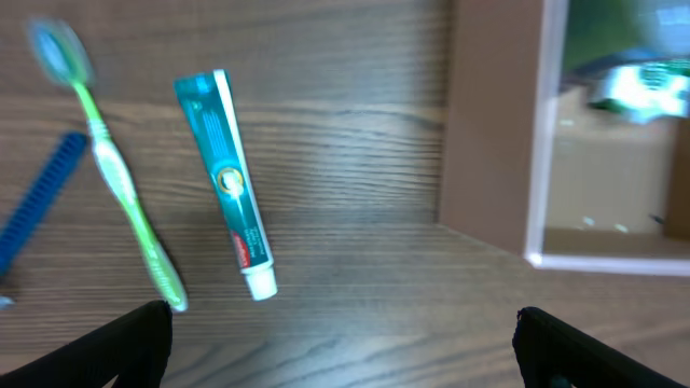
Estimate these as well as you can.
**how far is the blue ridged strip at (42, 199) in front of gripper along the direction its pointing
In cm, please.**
11.5 centimeters.

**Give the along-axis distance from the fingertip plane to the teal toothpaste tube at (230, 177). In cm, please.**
12.4 centimeters.

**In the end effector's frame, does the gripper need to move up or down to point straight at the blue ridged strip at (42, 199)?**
Down.

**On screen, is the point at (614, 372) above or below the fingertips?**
Below.

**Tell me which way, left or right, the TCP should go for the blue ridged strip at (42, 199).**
Left.

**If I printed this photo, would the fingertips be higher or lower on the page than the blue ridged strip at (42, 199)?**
Lower.

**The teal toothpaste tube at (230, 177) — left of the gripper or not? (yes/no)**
Yes.

